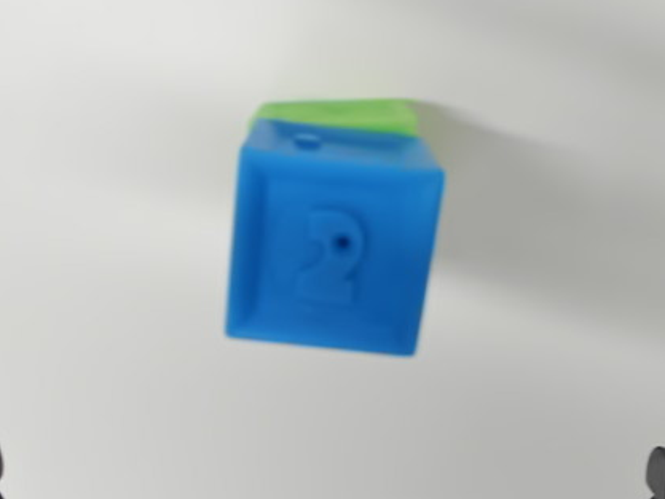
(1) Depth to pixel (640, 251), please. In centimetres, please. A rough figure will do. Tell me briefly.
Solution: Roughly 32 cm from the viewpoint.
(2) Give me the depth of pixel (391, 249). In centimetres, please. A rough figure will do. Tell me briefly.
Solution: 21 cm, roughly.
(3) How far is pixel (291, 445) from me, looking through this camera (centimetres)? A rough figure will do. Tell me briefly.
Solution: Maybe 35 cm.
(4) What's the distance to pixel (358, 129) from the camera position (centimetres)? A rough figure will do. Tell me briefly.
Solution: It's about 25 cm away.
(5) Find the depth of pixel (621, 153). In centimetres, please. A rough figure will do. Tell me briefly.
Solution: Maybe 31 cm.
(6) What's the camera's distance to pixel (187, 270) (centimetres)? A rough figure will do. Tell me briefly.
Solution: Depth: 33 cm.
(7) Is pixel (394, 244) at less than 50 cm from the camera?
Solution: yes
(8) How distant is pixel (391, 249) from pixel (640, 251) (centimetres)? A rough figure will do. Tell me briefly.
Solution: They're about 15 cm apart.
